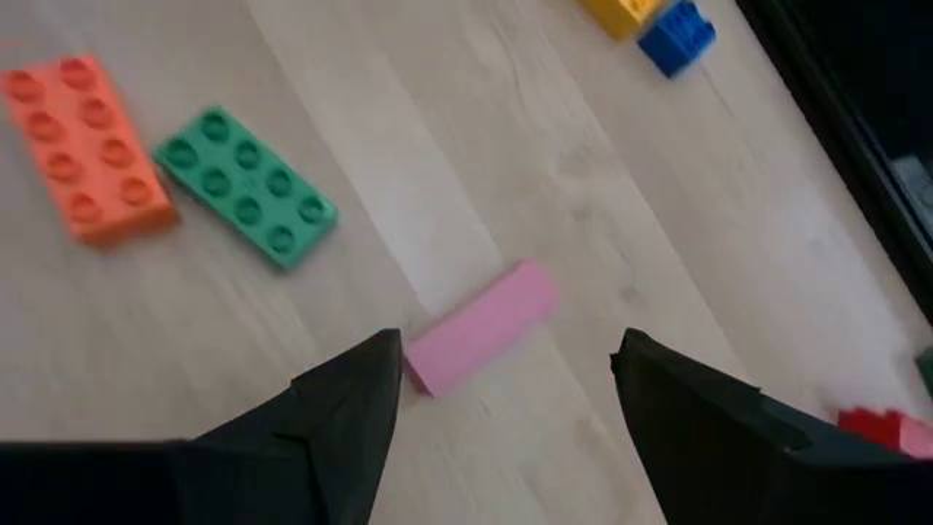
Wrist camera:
In the frame, the pink block at (477, 333) relative to the green brick at (225, 166) is on the right.
direction to move the pink block at (477, 333) to reach the orange brick at (63, 101), left or right: left
Toward the orange brick at (63, 101), the pink block at (477, 333) must move in the image in this vertical direction: up.
Vertical direction in the photo, the green brick at (225, 166) to the pink block at (477, 333): down.
